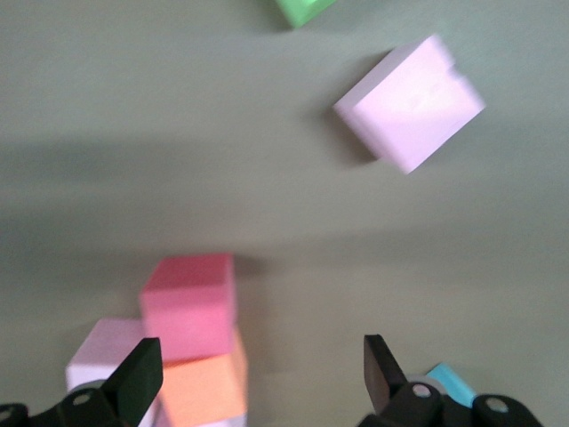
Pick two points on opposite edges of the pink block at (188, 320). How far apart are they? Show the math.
Physical size: about 8.2 cm
Opposite edges: (184, 256), (191, 358)
Apparent size = sqrt((191 - 184)^2 + (358 - 256)^2) = 102 px
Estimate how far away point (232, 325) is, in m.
0.294
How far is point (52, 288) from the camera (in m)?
0.297
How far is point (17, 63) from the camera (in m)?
0.241
